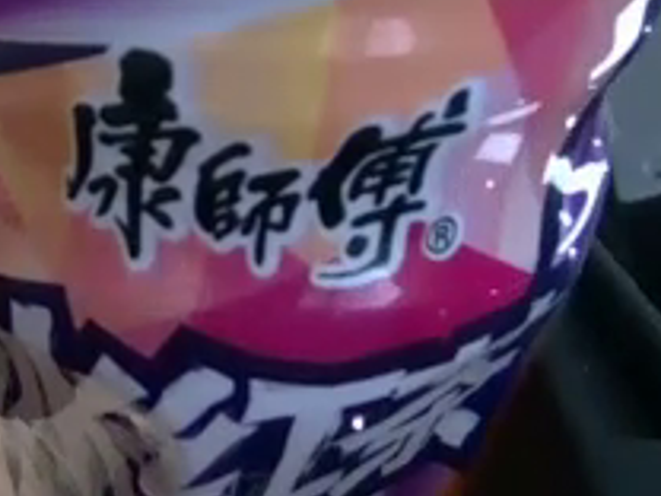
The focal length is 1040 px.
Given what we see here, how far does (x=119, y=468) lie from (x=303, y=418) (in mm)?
16

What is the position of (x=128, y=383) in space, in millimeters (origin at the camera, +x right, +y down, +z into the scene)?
(-15, 10, 77)

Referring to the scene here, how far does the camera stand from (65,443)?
0.276 ft

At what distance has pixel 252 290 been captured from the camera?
0.235ft

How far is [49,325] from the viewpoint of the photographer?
0.247ft

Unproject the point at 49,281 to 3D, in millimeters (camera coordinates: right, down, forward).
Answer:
(-20, 2, 72)

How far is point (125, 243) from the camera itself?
69 mm

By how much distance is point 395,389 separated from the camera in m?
0.082

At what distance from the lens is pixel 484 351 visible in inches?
3.31

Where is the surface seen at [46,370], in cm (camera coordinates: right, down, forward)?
(-2.2, 0.9, 7.9)

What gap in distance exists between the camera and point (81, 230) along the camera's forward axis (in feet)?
0.226

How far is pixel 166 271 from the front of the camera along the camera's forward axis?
70 millimetres

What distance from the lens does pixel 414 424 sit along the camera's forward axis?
0.285 ft
